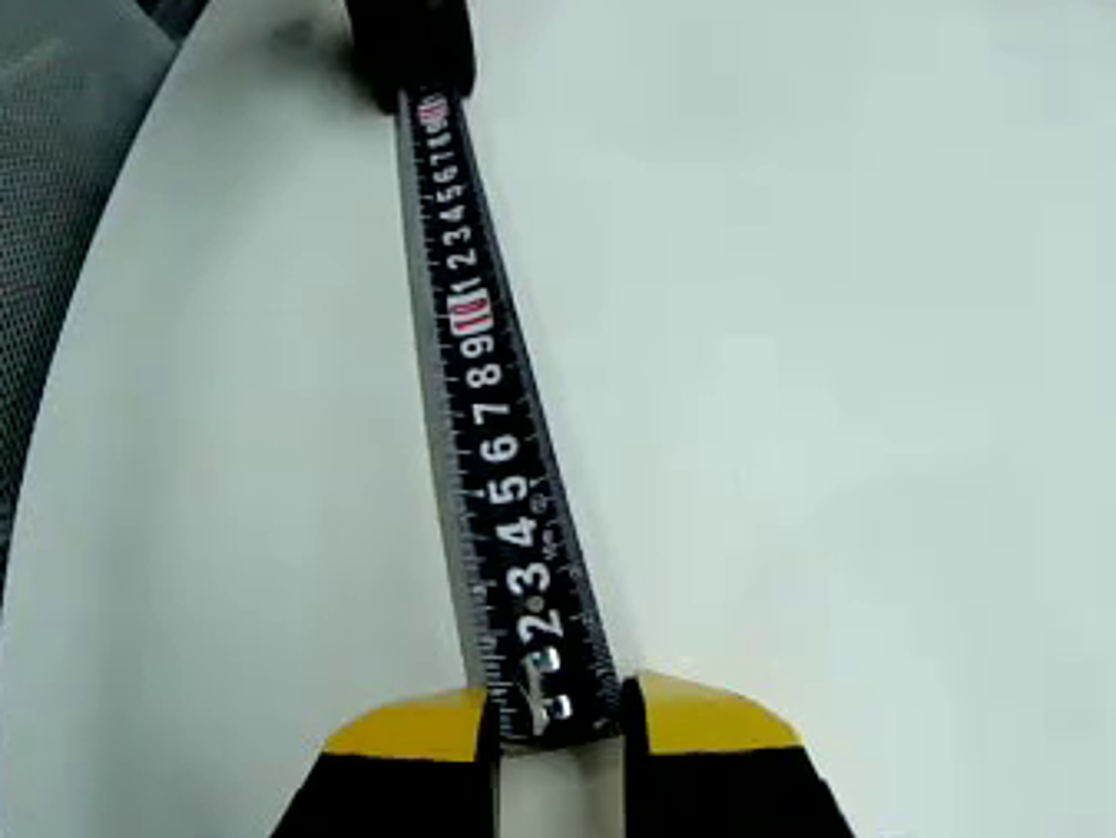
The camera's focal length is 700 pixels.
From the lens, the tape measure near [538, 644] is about 12.4 centimeters away.
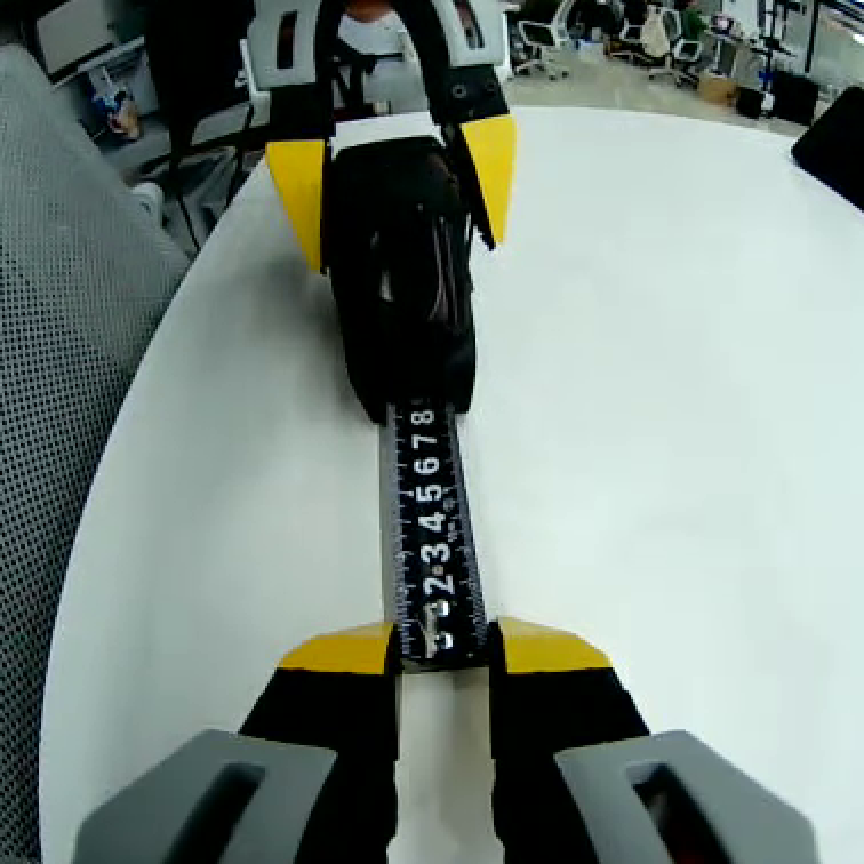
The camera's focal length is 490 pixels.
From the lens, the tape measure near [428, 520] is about 13.9 centimeters away.
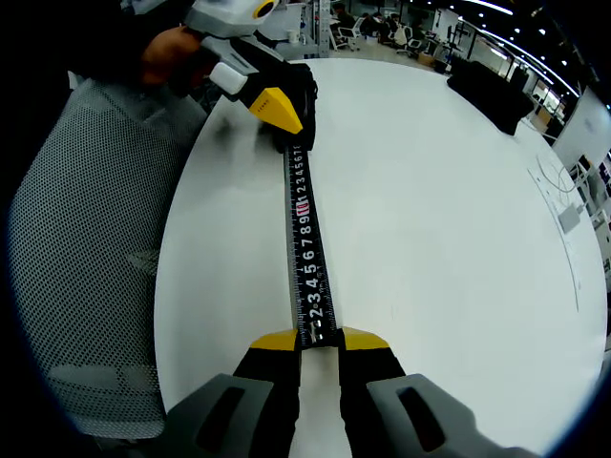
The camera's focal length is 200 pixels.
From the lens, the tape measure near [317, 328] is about 11.4 centimeters away.
